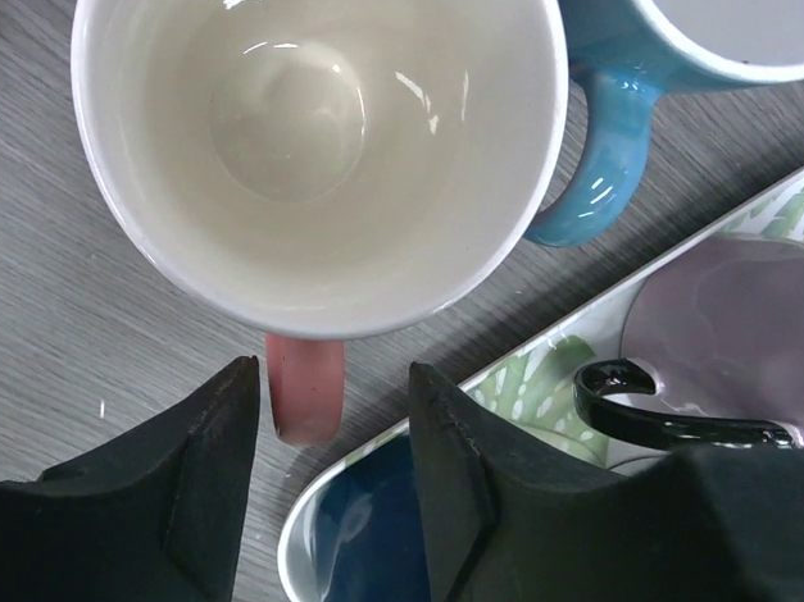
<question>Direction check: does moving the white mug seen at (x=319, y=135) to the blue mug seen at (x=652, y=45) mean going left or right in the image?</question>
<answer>right</answer>
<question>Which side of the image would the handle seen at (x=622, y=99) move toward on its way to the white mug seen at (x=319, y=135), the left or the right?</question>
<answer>left</answer>
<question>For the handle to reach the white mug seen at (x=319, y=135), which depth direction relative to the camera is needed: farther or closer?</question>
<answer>farther</answer>
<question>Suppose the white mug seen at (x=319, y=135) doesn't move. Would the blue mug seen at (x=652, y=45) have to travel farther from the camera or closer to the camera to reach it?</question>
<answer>farther</answer>
